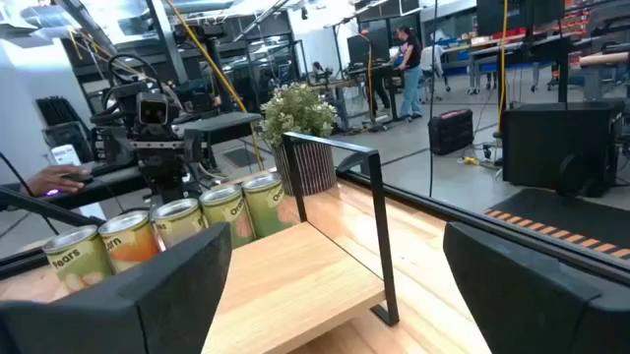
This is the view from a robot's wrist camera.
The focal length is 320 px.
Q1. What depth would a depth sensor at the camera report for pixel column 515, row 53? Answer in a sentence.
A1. The camera's distance to pixel column 515, row 53 comes out to 8.2 feet.

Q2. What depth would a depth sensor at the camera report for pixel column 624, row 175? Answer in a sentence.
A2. The camera's distance to pixel column 624, row 175 comes out to 6.9 feet.

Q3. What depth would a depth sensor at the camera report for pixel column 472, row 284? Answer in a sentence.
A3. The camera's distance to pixel column 472, row 284 comes out to 0.3 feet.

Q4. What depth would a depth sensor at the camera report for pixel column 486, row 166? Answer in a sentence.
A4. The camera's distance to pixel column 486, row 166 comes out to 9.1 feet.

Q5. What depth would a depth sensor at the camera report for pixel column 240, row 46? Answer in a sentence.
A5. The camera's distance to pixel column 240, row 46 comes out to 14.4 feet.

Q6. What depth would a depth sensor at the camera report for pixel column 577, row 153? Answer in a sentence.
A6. The camera's distance to pixel column 577, row 153 comes out to 6.6 feet.

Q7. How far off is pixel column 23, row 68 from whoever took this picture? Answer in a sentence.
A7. Seen from the camera, pixel column 23, row 68 lies at a depth of 13.4 feet.

